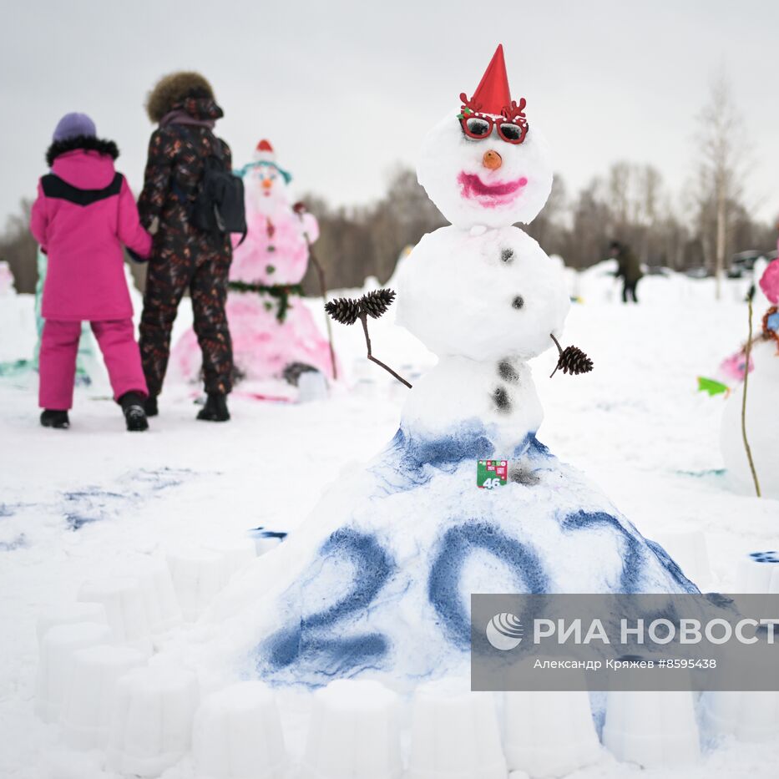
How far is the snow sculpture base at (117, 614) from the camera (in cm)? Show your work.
Opposite edges: (85, 584), (149, 650)
True size ~ 28.7 cm
Apparent size = sqrt((149 - 85)**2 + (650 - 584)**2) = 92 px
Focal length ~ 820 px
Depth = focal length * true size / apparent size = 820 * 28.7 / 92 = 255.8 cm
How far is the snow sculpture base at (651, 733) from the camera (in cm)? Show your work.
Opposite edges: (603, 730), (698, 730)
True size ~ 23.6 cm
Apparent size = 698 - 603 = 95 px
Depth = focal length * true size / apparent size = 820 * 23.6 / 95 = 203.7 cm
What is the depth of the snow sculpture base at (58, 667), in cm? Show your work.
Opposite edges: (102, 623), (39, 715)
True size ~ 29.8 cm
Apparent size = sqrt((102 - 39)**2 + (715 - 623)**2) = 112 px
Depth = focal length * true size / apparent size = 820 * 29.8 / 112 = 218.2 cm
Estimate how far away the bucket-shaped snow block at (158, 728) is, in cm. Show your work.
Opposite edges: (153, 667), (153, 777)
True size ~ 26.2 cm
Apparent size = 777 - 667 = 110 px
Depth = focal length * true size / apparent size = 820 * 26.2 / 110 = 195.3 cm
